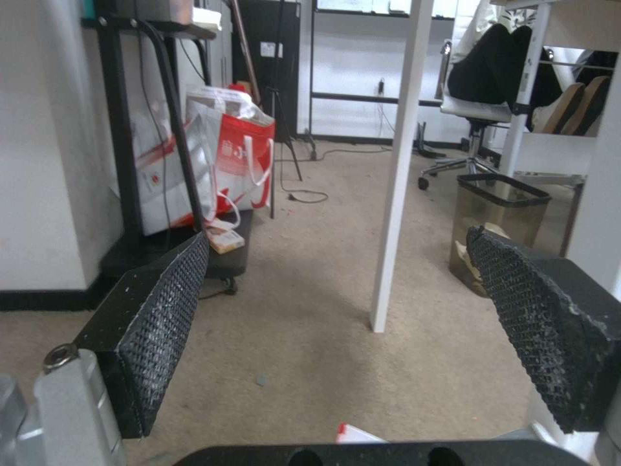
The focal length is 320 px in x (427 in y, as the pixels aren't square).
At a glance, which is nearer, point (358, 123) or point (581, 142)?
point (581, 142)

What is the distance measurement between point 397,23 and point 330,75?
0.639m

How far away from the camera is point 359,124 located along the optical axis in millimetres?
2896

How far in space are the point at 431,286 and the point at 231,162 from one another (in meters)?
0.778

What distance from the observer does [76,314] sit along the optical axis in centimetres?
85.4

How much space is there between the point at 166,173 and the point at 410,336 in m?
0.805

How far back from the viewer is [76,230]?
82.4 centimetres

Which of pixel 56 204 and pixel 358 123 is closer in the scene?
pixel 56 204

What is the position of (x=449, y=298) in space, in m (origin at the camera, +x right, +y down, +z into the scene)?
(0.475, 0.160, 1.073)

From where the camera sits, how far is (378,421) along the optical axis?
682 mm

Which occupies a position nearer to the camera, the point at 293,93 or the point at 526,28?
the point at 526,28

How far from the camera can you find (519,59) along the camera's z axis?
1.405 m

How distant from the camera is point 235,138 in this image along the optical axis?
110.5cm

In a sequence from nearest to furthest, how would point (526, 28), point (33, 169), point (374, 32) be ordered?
point (33, 169) < point (526, 28) < point (374, 32)

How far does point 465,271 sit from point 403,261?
222 mm

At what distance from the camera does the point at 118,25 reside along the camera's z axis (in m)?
0.792

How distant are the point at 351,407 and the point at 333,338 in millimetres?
183

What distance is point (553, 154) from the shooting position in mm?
1327

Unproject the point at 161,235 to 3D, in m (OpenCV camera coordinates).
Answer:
(-0.489, 0.000, 1.038)

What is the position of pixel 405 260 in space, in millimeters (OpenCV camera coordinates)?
(380, 75, 1251)

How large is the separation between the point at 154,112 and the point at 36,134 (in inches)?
13.43

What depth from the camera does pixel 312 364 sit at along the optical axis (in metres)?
0.793

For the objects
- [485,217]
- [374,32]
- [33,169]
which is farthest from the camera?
[374,32]
